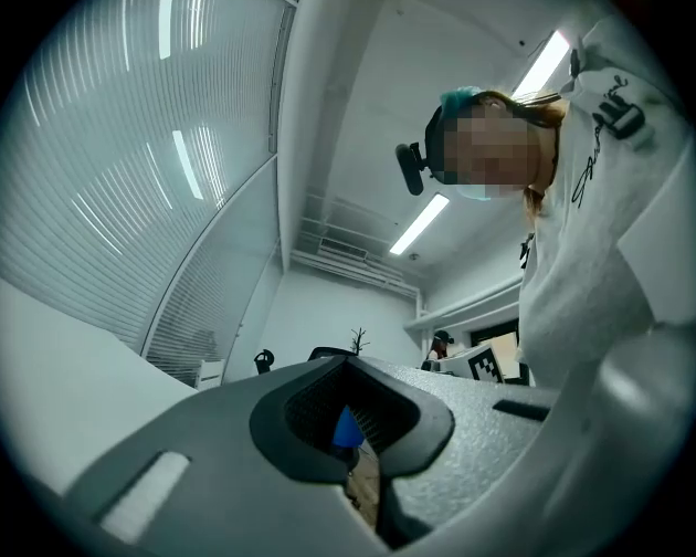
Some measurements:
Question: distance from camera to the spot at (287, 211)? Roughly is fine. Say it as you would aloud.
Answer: One hundred ninety-eight centimetres

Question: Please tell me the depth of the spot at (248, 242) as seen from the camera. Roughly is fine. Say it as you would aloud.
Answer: One hundred twenty-four centimetres

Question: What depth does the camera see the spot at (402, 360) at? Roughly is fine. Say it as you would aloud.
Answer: Three hundred twelve centimetres

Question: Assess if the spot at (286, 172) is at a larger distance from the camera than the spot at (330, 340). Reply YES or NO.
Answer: NO

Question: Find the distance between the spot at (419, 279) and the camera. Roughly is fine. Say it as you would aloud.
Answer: Three hundred eighty-two centimetres

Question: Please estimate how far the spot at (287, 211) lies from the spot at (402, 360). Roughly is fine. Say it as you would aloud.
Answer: Three hundred thirty-six centimetres

